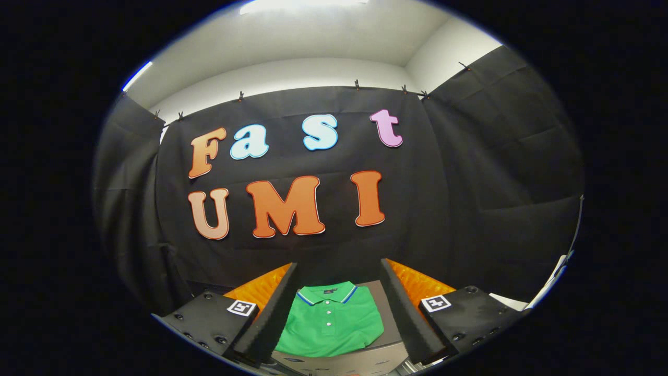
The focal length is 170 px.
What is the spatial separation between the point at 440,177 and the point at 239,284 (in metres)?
1.48

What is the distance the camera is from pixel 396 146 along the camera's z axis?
38.27 inches

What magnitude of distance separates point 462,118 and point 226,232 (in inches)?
64.62

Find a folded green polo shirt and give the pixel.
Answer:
[330,326]

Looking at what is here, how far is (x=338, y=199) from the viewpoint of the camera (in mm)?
869

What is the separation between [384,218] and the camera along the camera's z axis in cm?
89.6

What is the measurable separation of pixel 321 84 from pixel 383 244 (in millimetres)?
1430

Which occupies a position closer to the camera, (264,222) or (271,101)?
(264,222)

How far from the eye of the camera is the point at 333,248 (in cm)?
83.6

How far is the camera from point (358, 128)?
3.118 feet

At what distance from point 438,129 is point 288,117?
3.422 feet

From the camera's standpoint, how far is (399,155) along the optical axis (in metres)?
0.96

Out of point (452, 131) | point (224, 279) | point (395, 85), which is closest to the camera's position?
point (224, 279)

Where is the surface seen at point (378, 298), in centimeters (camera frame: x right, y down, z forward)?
(10.5, 31.1, 35.9)

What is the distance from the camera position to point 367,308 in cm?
32.0

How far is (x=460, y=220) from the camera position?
89.9 cm

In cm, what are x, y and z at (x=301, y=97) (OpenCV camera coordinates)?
(-24.6, -75.3, 95.8)
